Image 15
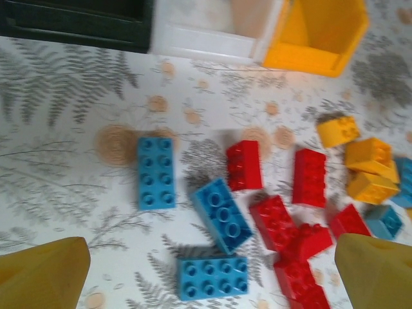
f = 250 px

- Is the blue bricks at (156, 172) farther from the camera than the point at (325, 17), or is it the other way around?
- The point at (325, 17)
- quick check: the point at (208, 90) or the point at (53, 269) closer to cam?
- The point at (53, 269)
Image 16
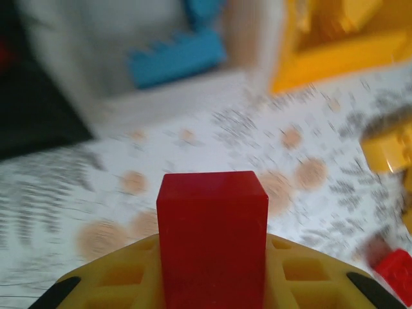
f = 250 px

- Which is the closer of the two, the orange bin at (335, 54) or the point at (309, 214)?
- The orange bin at (335, 54)
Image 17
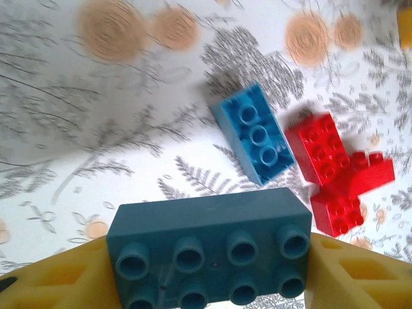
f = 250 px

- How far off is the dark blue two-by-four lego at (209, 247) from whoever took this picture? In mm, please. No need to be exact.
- 78 millimetres
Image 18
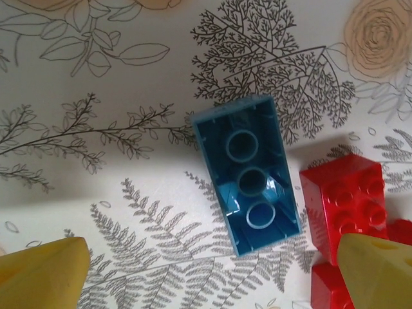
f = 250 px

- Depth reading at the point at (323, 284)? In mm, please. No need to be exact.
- 139 millimetres
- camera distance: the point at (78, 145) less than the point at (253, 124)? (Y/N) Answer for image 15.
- Y
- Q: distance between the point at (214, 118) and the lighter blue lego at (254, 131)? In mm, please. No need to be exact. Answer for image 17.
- 31 millimetres
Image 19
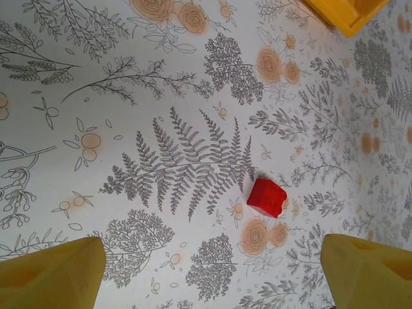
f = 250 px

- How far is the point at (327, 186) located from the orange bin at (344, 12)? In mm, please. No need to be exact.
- 230 millimetres
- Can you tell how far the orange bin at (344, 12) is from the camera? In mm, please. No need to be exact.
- 315 millimetres
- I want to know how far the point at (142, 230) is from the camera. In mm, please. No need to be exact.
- 202 millimetres
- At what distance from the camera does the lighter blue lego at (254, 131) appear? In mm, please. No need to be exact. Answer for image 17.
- 174 millimetres
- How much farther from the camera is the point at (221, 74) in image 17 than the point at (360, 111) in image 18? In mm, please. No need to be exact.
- 54 millimetres
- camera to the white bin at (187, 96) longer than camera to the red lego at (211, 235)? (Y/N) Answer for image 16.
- Y
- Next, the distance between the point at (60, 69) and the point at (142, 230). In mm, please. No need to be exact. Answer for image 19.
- 133 millimetres
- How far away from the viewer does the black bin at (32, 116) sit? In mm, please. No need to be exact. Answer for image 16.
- 145 millimetres
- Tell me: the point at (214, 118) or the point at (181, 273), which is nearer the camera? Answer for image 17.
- The point at (181, 273)
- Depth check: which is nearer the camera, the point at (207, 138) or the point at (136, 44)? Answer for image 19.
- The point at (136, 44)
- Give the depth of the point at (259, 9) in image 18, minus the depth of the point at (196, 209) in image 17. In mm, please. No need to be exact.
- 22 millimetres
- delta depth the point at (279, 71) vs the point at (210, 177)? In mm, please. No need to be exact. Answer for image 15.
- 68 millimetres
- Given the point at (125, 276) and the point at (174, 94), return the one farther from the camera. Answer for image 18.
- The point at (125, 276)
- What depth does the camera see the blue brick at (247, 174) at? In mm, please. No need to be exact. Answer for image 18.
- 105 millimetres
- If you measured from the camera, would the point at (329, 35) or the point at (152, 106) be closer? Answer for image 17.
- The point at (152, 106)
